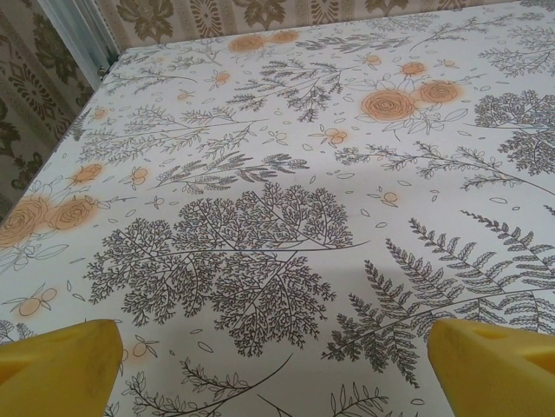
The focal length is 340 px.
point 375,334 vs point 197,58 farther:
point 197,58
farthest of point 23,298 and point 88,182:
point 88,182
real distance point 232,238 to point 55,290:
11 centimeters
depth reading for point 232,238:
20 centimeters
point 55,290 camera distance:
19 centimeters
